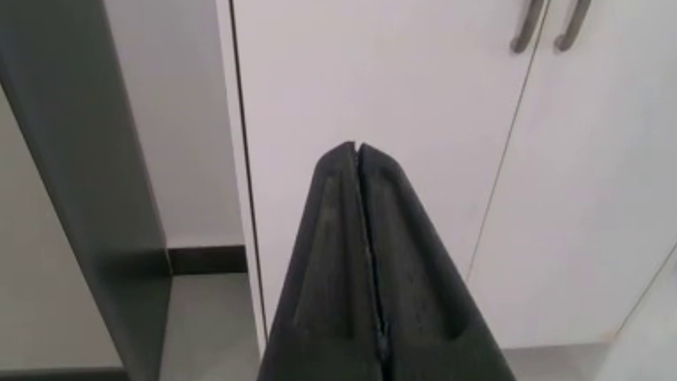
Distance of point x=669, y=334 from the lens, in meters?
roughly 1.007 m

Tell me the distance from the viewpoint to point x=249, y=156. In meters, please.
roughly 0.519 m

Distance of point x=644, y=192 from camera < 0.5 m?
no

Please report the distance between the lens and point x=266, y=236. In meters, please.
roughly 0.598 m

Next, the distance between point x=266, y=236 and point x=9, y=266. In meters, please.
roughly 0.276 m

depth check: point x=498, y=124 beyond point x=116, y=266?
no

